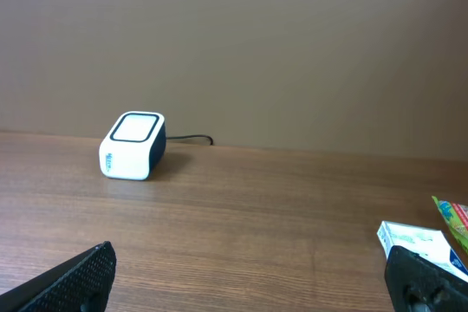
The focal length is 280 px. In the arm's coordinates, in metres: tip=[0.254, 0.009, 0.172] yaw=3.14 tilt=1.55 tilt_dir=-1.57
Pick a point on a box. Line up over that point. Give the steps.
Box: pixel (415, 241)
Going straight down, the gripper lands: below the image
Gap right in the image ≈ 0.217 m
Gap up in the image ≈ 0.204 m
Image right, in the arm's axes = (cos(yaw), sin(yaw)) = (cos(3.14), sin(3.14)) = (-1.000, 0.002)
Image up, in the arm's axes = (-sin(yaw), cos(yaw)) = (-0.002, -1.000)
Move = gap right * image right + gap up * image up = 0.217 * (-1.000, 0.002) + 0.204 * (-0.002, -1.000) = (-0.217, -0.204) m
New position = tip + move = (0.254, 0.009) + (-0.217, -0.204) = (0.037, -0.195) m
Length of the move = sqrt((-0.217)^2 + (-0.204)^2) = 0.298 m
Lined up already (within 0.02 m)? 0.298 >= 0.02, so no
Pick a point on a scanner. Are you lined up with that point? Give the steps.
Scanner: pixel (133, 146)
Going straight down, the gripper lands: below the image
Gap right in the image ≈ -0.197 m
Gap up in the image ≈ 0.365 m
Image right, in the arm's axes = (cos(yaw), sin(yaw)) = (cos(3.14), sin(3.14)) = (-1.000, 0.002)
Image up, in the arm's axes = (-sin(yaw), cos(yaw)) = (-0.002, -1.000)
Move = gap right * image right + gap up * image up = -0.197 * (-1.000, 0.002) + 0.365 * (-0.002, -1.000) = (0.196, -0.365) m
New position = tip + move = (0.254, 0.009) + (0.196, -0.365) = (0.450, -0.356) m
Length of the move = sqrt(0.196^2 + (-0.365)^2) = 0.414 m
Lined up (within 0.02 m)? 0.414 >= 0.02, so no
